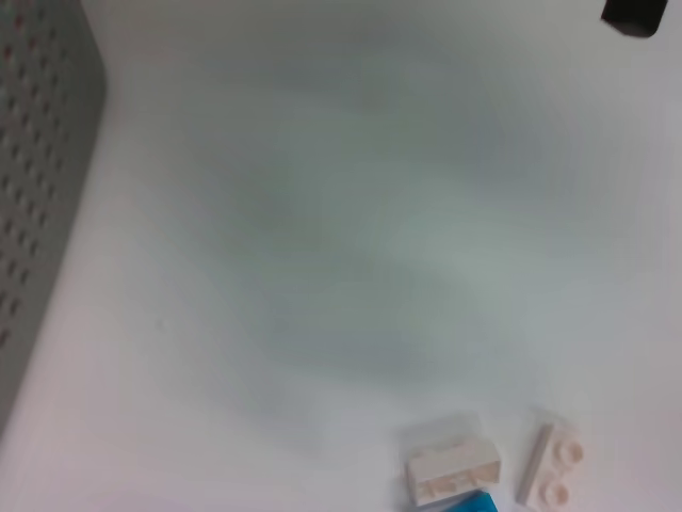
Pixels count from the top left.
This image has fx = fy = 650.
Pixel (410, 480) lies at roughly 0.233m from the camera.
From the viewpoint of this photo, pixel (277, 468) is 0.235m away.
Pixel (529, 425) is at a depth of 0.247m.
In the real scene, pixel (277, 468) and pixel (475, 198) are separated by 0.134m, point to point.
